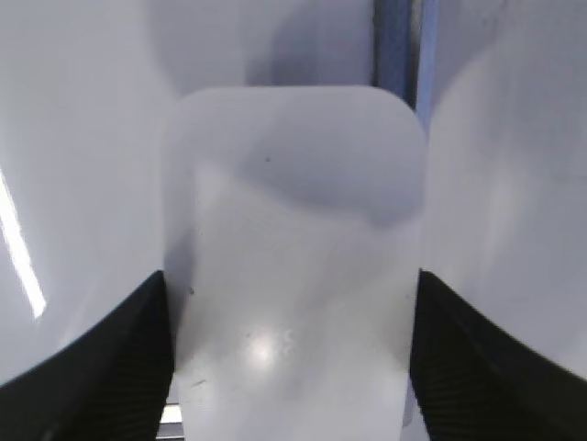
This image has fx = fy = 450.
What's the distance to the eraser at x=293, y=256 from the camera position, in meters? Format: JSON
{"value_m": 0.104}

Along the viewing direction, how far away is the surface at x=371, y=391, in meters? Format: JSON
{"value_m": 0.115}

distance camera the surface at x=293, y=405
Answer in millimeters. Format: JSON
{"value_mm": 116}

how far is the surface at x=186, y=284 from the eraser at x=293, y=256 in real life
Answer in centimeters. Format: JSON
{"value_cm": 2.6}

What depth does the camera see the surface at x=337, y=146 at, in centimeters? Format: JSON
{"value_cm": 9.8}

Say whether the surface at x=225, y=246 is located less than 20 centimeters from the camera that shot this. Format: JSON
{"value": true}

